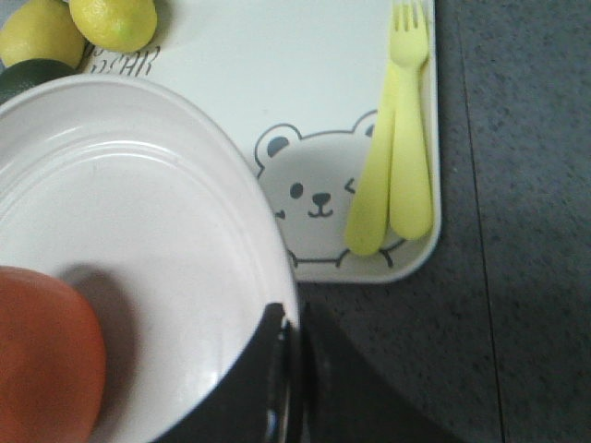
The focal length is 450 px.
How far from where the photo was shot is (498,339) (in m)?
0.201

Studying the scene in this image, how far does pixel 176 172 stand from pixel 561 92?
20.0 centimetres

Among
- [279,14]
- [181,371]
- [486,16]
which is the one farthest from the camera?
[279,14]

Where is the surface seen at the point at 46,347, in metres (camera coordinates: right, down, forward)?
(-0.072, 0.039, 0.130)

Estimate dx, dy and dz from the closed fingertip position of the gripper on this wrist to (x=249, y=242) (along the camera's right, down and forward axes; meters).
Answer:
(-0.016, -0.023, 0.021)

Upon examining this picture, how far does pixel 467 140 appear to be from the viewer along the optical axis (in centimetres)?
24.5

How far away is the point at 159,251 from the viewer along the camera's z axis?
15.4 centimetres

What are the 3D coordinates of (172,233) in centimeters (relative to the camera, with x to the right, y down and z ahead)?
(-4.3, 0.7, 15.3)

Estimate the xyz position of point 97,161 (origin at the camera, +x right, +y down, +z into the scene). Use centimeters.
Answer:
(-7.5, -1.9, 17.0)

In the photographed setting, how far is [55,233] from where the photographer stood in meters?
0.171

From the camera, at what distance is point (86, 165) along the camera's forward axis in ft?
0.563

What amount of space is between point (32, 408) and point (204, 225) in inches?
2.70

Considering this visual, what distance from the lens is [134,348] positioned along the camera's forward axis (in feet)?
0.492

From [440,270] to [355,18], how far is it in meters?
0.187

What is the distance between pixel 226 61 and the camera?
351mm

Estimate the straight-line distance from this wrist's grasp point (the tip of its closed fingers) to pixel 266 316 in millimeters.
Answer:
18

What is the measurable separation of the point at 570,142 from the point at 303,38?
18.9cm

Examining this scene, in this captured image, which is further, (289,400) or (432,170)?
(432,170)

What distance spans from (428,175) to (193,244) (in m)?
0.139

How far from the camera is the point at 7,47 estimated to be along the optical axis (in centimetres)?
38.4

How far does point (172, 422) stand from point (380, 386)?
0.089 m

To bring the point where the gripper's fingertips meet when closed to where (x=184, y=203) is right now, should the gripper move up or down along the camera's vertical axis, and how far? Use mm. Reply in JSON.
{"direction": "up", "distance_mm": 35}

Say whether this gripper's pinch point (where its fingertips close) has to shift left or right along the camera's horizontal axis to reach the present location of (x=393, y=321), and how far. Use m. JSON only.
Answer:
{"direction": "right", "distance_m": 0.046}

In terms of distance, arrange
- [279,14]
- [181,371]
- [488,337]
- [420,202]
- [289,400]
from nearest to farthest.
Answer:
[289,400] < [181,371] < [488,337] < [420,202] < [279,14]

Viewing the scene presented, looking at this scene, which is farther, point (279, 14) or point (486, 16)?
point (279, 14)

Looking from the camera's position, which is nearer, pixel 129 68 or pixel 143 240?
pixel 143 240

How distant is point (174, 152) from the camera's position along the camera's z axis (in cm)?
15.5
